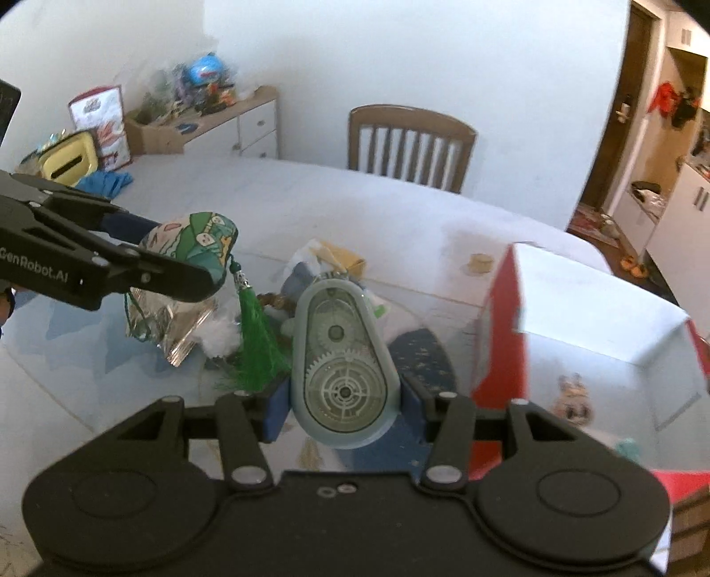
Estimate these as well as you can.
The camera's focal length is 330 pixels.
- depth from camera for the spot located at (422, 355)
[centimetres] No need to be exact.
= 33
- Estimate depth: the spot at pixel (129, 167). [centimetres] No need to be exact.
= 66
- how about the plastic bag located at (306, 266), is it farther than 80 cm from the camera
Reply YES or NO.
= NO
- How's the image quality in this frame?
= The scene is bright enough to make out, but the image is somewhat soft and hazy, with the far background lacking fine detail.
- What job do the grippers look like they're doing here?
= They seem to be picking small items up from a cluttered table, probably to put them in the open box.
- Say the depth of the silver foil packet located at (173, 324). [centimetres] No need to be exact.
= 29
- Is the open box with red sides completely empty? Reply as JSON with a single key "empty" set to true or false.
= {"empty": false}
